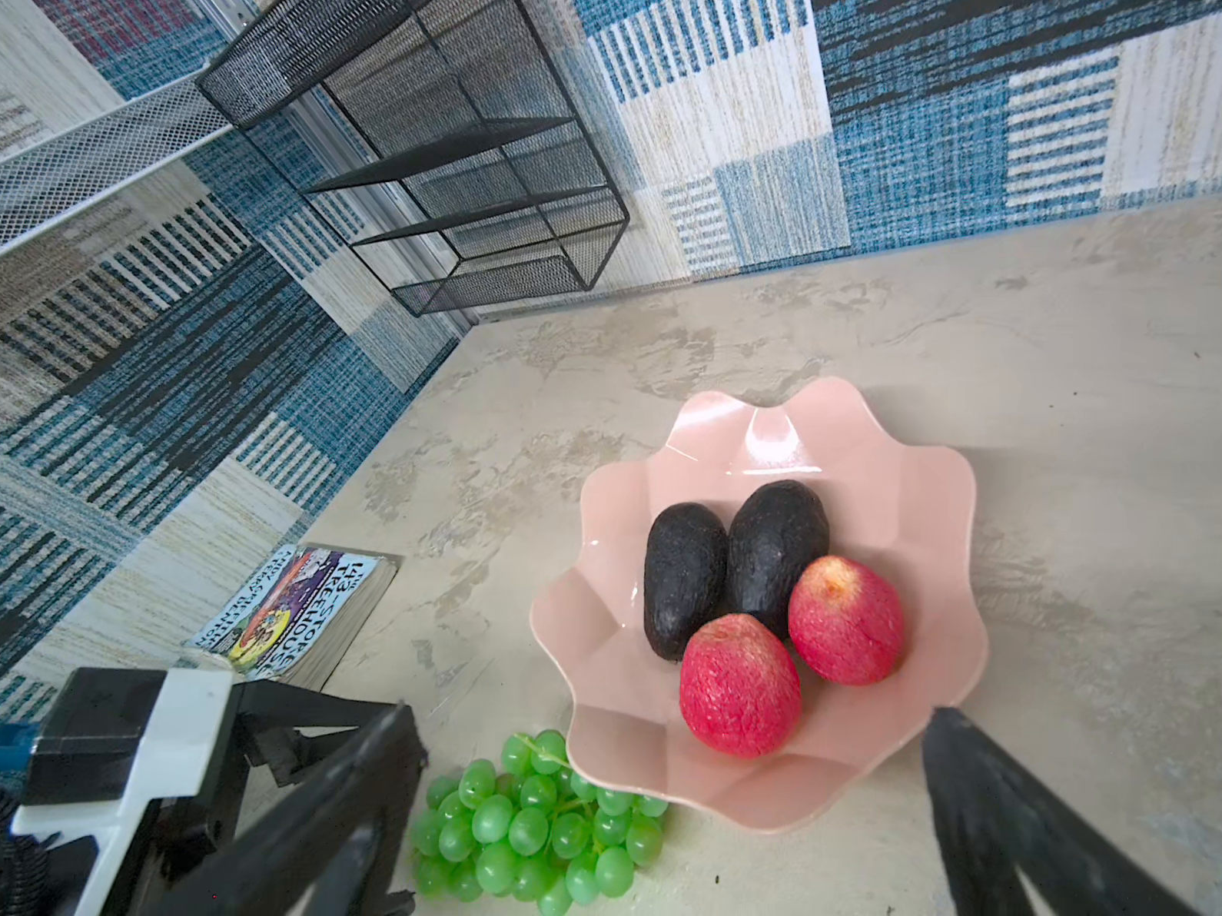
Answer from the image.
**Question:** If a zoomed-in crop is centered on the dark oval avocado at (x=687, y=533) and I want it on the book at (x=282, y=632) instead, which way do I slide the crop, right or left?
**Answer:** left

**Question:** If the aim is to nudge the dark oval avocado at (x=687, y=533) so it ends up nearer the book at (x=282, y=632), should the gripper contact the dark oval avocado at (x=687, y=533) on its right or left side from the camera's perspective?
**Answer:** right

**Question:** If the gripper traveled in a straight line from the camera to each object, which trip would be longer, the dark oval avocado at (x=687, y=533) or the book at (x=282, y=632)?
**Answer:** the book

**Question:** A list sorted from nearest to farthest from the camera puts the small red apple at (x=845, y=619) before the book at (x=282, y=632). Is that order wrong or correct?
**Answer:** correct

